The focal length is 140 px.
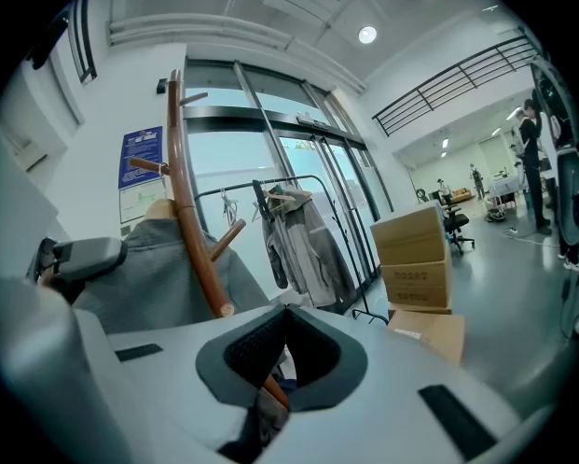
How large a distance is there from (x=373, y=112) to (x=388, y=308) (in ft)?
16.893

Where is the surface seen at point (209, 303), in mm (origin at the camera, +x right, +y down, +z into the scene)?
(-125, 112, 188)

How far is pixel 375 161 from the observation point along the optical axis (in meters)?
2.859

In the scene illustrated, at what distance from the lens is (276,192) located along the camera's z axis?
2.775 ft

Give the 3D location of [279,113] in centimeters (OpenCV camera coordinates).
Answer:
(-13.6, -159.1, 155.9)

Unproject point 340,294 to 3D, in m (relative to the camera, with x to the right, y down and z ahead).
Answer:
(0.313, 0.381, 0.789)

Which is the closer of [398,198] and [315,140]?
[315,140]

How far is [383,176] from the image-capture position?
283.7cm

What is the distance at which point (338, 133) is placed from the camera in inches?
87.52

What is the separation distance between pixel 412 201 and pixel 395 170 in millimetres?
963

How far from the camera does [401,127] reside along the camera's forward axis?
2.763 m

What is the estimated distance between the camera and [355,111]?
8.943 ft

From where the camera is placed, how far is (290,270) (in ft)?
3.289

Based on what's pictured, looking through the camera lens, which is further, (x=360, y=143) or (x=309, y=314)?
(x=360, y=143)

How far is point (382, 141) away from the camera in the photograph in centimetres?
300.5

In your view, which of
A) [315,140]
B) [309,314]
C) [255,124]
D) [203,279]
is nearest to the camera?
[309,314]

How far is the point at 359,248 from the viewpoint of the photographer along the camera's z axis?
1.887 metres

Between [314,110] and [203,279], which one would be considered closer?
[203,279]

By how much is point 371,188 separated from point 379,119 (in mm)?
2744

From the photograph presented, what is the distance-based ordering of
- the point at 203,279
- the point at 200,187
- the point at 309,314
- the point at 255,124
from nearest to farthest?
the point at 309,314 < the point at 203,279 < the point at 200,187 < the point at 255,124

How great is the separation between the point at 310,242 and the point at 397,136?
4.544 meters

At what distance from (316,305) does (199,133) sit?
1893mm

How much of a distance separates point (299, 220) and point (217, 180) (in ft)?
2.753
